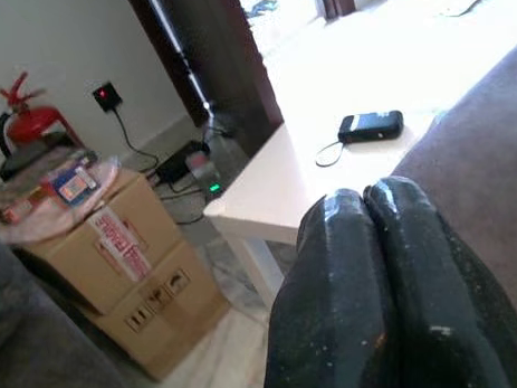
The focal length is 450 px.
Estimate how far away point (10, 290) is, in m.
0.532
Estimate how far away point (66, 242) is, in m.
0.779
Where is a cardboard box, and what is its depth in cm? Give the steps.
Position in the image: (168, 312)
Endpoints: (122, 347), (213, 278)
Size in the image = sqrt((213 - 122)**2 + (347 - 278)**2) = 114 px
Physical size ~ 23.1 cm
Depth = focal length * physical size / size in the image = 450 * 23.1 / 114 = 91.2 cm
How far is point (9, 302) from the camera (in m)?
0.527
